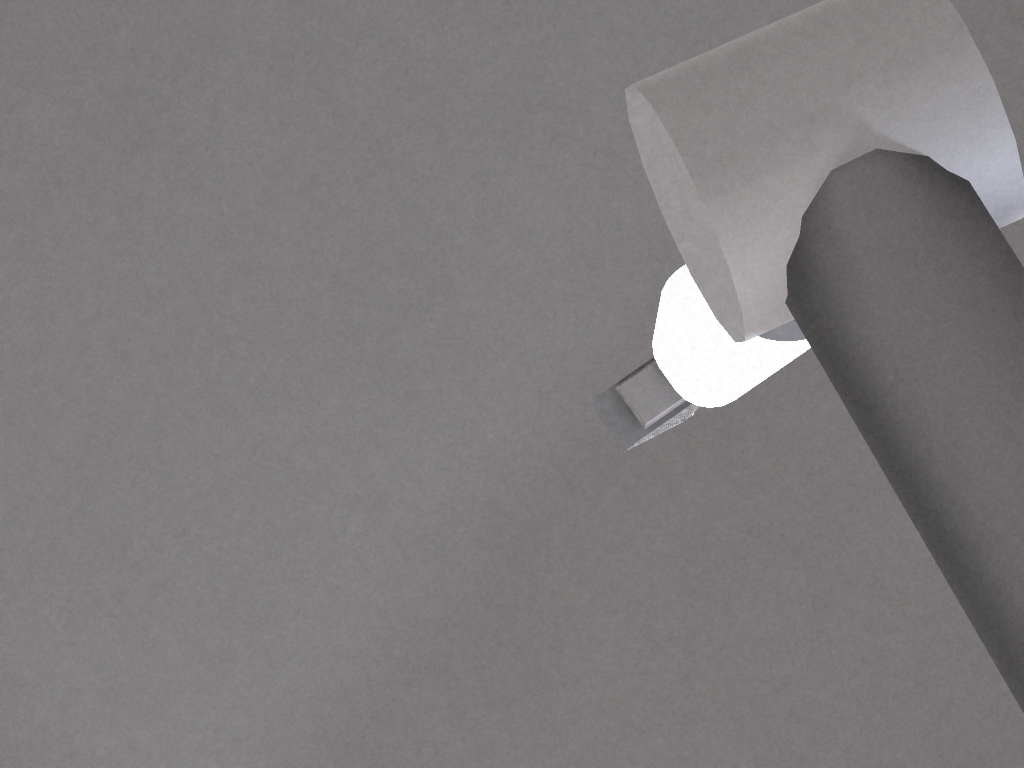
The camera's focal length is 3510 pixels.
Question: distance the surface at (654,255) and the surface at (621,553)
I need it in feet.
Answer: 0.6 ft

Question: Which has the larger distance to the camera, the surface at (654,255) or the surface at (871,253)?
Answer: The surface at (654,255)

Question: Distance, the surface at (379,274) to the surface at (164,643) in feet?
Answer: 0.8 ft

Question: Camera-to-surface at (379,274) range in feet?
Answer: 6.4 ft

